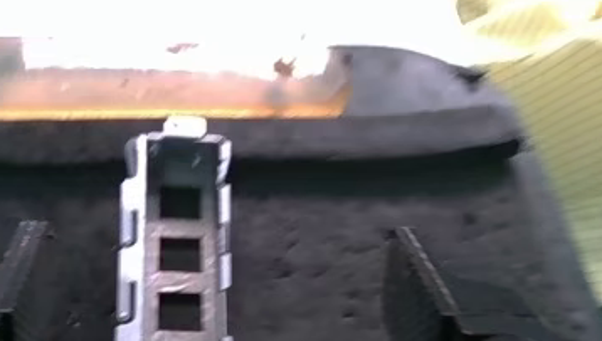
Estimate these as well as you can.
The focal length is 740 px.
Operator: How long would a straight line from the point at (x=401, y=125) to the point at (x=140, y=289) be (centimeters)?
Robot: ~13.0 cm
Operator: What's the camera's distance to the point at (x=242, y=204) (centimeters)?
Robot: ~26.1 cm
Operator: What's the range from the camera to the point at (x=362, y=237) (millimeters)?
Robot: ~263 mm
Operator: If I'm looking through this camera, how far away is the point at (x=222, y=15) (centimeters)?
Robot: ~34.6 cm
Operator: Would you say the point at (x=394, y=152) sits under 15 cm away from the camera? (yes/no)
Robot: No
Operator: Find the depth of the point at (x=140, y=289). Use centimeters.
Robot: ~20.7 cm
